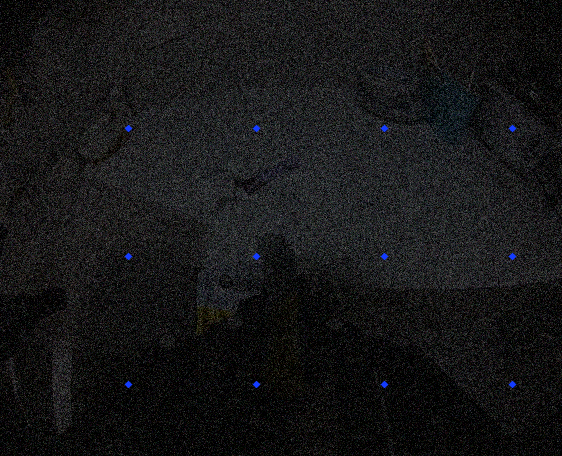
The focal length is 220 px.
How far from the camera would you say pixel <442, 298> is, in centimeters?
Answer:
Around 21.7 cm
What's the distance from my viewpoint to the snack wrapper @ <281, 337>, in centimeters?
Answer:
Around 9.9 cm
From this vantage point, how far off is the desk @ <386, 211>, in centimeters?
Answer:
Around 28.8 cm
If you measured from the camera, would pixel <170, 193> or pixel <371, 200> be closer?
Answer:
Pixel <371, 200>
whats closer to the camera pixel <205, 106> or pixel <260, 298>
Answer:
Pixel <260, 298>
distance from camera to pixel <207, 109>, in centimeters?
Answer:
Around 51.2 cm
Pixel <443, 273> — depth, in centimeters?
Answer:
Around 23.0 cm
